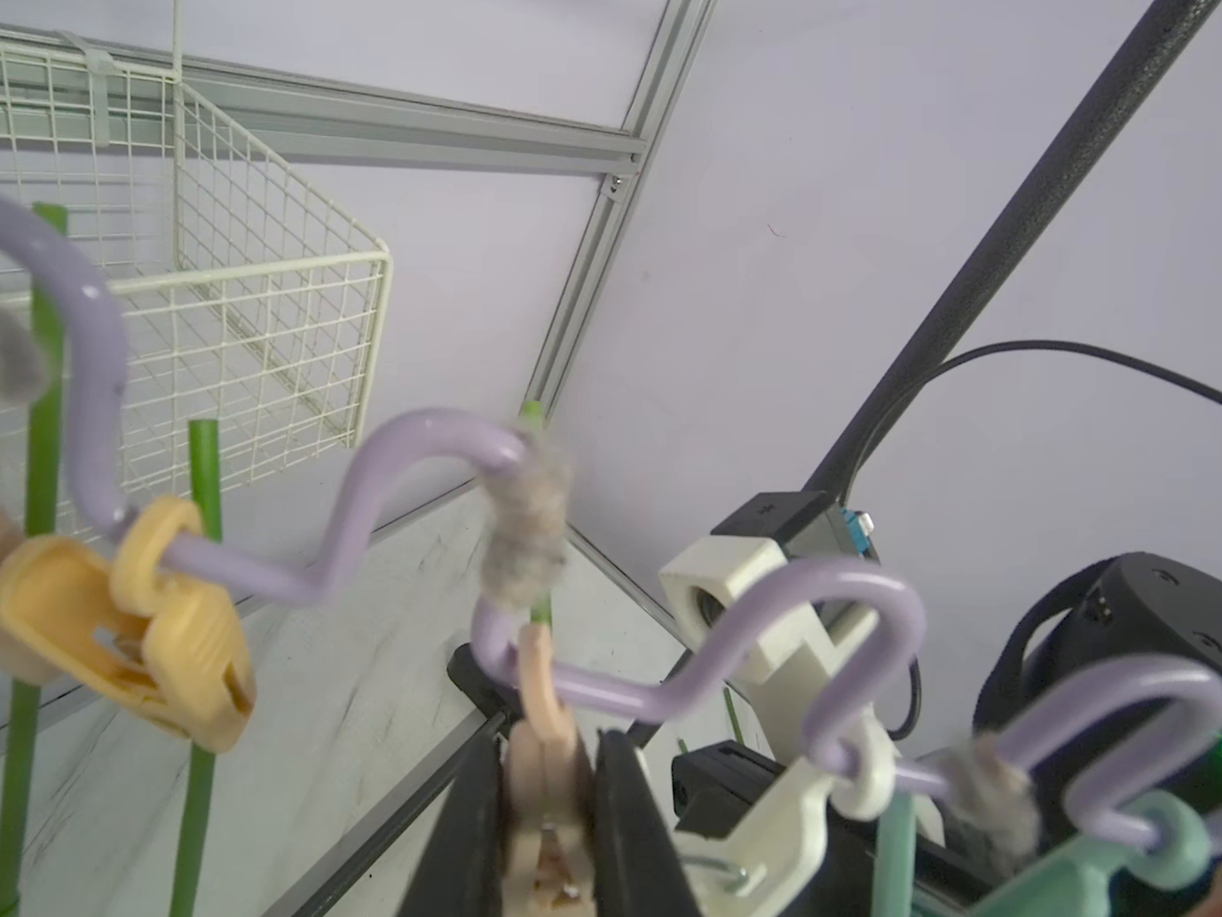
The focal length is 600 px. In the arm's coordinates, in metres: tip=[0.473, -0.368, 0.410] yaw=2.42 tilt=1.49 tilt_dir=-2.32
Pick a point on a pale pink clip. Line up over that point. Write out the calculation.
Pale pink clip: pixel (542, 865)
Going straight down, the gripper lands at: (554, 767)
Gap right in the picture ~ -0.001 m
Gap up in the picture ~ -0.013 m
Picture right, in the arm's axes = (cos(yaw), sin(yaw)) = (cos(2.42), sin(2.42)) = (-0.751, 0.661)
Picture up, in the arm's axes = (-sin(yaw), cos(yaw)) = (-0.661, -0.751)
Move = gap right * picture right + gap up * picture up = -0.001 * (-0.751, 0.661) + (-0.013) * (-0.661, -0.751) = (0.009, 0.009) m
Target = tip + move = (0.473, -0.368) + (0.009, 0.009) = (0.482, -0.359) m
Distance to move = sqrt(0.009**2 + 0.009**2) = 0.013 m
Lined up already (within 0.02 m)? 0.013 < 0.02, so yes
